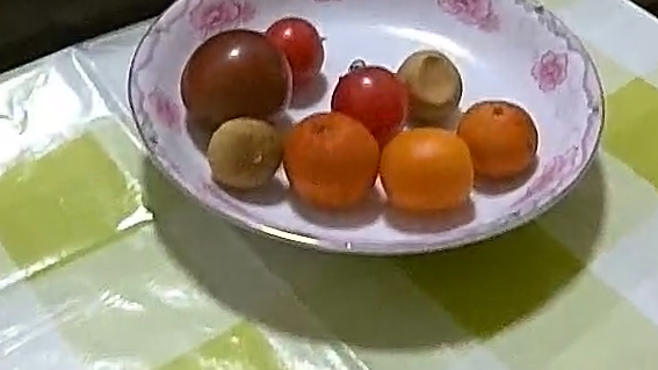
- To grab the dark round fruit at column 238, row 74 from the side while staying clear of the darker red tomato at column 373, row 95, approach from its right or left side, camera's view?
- left
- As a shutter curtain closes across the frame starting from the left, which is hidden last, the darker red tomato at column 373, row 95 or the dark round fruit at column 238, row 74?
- the darker red tomato
